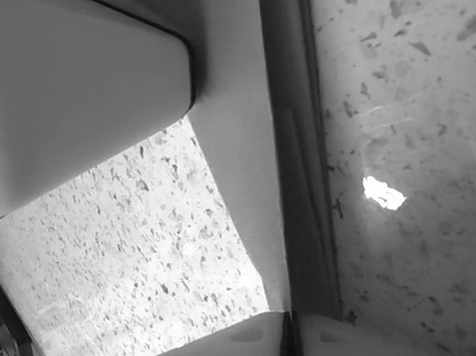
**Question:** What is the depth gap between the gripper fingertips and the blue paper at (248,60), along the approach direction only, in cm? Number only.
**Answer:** 1.4

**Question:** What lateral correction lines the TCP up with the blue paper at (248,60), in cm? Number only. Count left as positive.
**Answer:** +0.8

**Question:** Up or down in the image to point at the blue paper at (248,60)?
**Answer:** up

